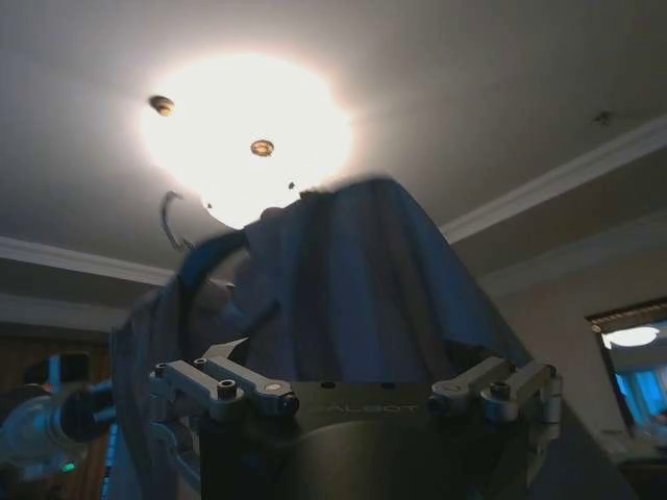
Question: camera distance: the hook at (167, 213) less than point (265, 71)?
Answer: No

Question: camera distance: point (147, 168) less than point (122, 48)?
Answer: No

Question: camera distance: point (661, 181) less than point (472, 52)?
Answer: No

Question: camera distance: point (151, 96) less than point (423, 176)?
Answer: Yes

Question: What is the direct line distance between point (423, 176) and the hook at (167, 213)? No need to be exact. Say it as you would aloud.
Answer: One hundred seventy-four centimetres

